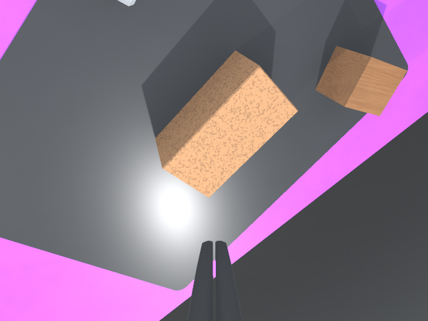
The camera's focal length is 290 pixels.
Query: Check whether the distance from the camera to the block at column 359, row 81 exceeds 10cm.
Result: yes
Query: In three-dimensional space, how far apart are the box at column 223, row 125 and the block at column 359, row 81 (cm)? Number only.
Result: 10.7
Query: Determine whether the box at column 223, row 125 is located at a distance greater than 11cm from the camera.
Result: yes
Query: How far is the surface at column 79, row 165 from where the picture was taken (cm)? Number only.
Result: 22.9
